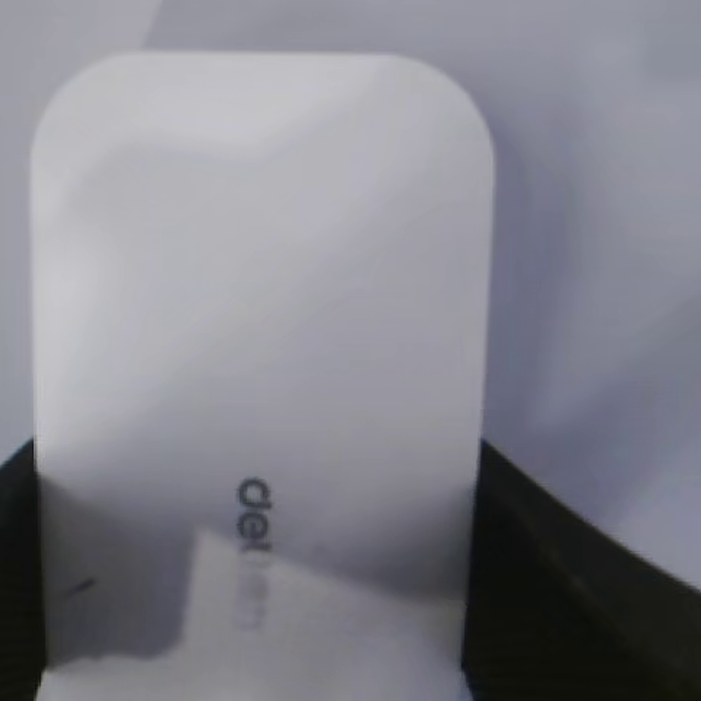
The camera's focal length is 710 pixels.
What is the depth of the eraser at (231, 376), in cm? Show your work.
True span: about 5.9 cm
Endpoints: (34, 376), (484, 376)
Span in the image = 484 - 34 = 450 px
Distance = focal length * true span / span in the image = 710 * 5.9 / 450 = 9.3 cm
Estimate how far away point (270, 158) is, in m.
0.091
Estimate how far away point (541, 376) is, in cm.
12.8
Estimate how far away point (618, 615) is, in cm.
6.9
